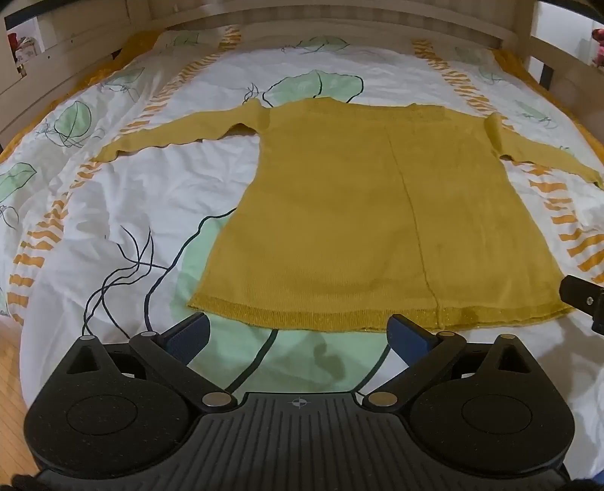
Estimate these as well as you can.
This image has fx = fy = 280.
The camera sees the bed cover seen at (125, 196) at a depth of 12.9 inches.
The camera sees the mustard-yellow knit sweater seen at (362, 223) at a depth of 11.0 inches.
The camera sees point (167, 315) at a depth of 8.2 inches.
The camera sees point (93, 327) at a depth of 6.5 inches.
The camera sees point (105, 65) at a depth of 27.9 inches.
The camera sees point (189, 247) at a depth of 10.9 inches.
